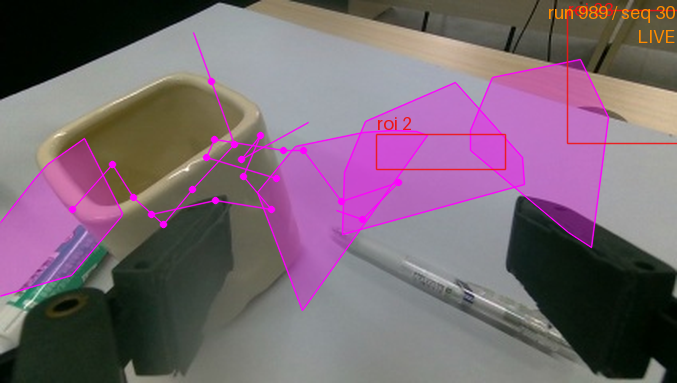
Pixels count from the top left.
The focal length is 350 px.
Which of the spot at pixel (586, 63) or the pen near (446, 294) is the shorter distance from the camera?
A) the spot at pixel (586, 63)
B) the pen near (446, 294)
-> B) the pen near (446, 294)
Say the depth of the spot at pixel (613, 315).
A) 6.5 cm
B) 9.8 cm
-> A) 6.5 cm
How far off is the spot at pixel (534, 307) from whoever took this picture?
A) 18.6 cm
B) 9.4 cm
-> A) 18.6 cm
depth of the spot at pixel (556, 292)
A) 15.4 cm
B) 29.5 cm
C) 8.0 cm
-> C) 8.0 cm
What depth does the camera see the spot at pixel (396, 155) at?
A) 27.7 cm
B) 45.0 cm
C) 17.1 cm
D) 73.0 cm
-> A) 27.7 cm
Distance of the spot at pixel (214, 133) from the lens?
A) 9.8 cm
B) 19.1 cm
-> B) 19.1 cm
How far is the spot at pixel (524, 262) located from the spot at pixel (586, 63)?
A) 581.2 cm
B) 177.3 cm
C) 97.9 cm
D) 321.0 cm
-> B) 177.3 cm
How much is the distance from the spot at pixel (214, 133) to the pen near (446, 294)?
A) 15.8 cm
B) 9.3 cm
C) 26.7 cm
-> A) 15.8 cm
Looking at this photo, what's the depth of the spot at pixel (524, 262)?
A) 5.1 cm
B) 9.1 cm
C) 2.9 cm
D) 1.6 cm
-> B) 9.1 cm
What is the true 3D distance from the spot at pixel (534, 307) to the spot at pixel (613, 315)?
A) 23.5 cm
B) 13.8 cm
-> B) 13.8 cm
